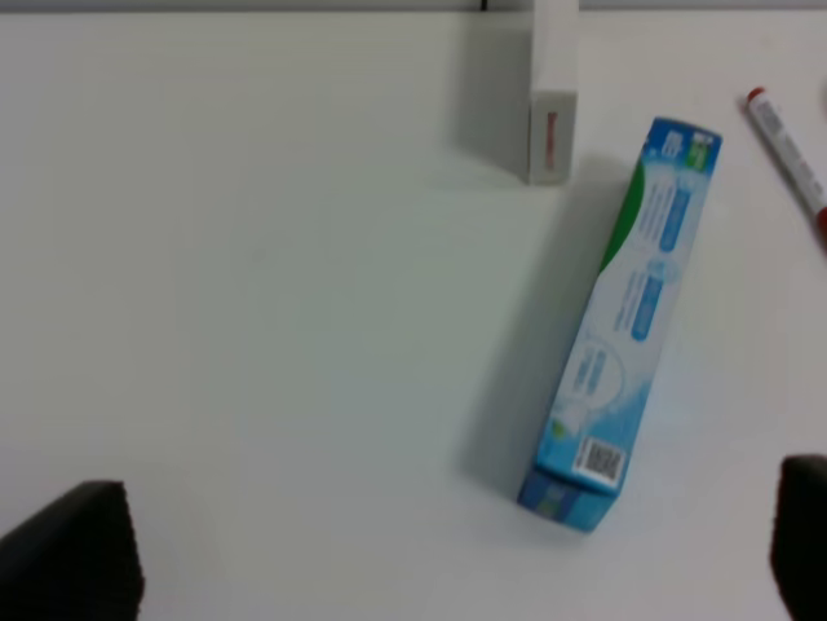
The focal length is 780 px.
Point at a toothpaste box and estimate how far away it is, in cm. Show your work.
Pixel: (622, 324)
Edge pixels: (587, 310), (665, 338)
Span in the image = sqrt((665 - 587)^2 + (338 - 310)^2) = 83 px
True span: about 4.0 cm
Distance = focal length * true span / span in the image = 780 * 4.0 / 83 = 37.6 cm
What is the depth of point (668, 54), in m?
0.575
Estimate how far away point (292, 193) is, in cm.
49.4
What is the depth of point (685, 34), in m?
0.587
